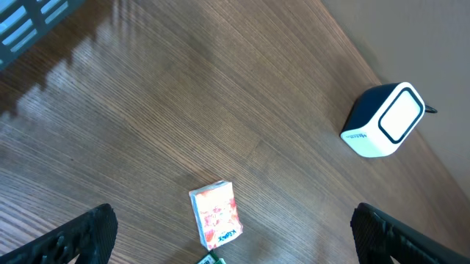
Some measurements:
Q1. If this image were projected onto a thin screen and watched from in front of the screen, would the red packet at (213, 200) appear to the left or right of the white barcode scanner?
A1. Left

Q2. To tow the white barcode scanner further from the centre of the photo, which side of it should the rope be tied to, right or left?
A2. Right

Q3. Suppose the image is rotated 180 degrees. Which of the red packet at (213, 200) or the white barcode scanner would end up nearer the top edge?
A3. The red packet

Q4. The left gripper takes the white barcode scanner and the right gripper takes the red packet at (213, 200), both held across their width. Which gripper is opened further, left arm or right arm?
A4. Left arm

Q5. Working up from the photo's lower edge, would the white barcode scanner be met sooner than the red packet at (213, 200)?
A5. No

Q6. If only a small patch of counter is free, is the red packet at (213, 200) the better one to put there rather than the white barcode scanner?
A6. Yes

